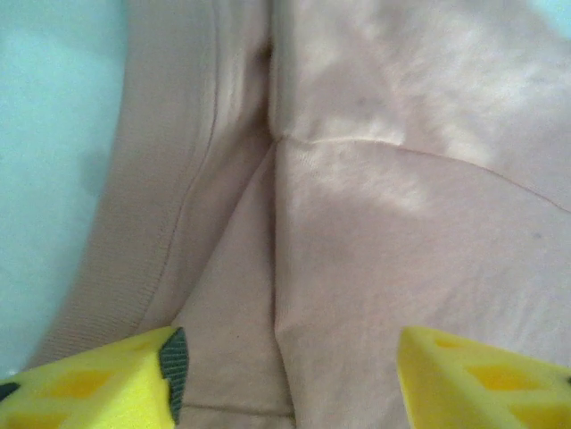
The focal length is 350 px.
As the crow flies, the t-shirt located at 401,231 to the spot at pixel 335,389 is 6cm.
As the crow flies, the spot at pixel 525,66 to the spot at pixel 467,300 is 10cm.
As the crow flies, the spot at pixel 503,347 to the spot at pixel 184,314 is 15cm.
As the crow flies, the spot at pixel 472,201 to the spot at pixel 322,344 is 9cm.
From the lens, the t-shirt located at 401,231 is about 13cm away.
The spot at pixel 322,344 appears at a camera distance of 12cm.
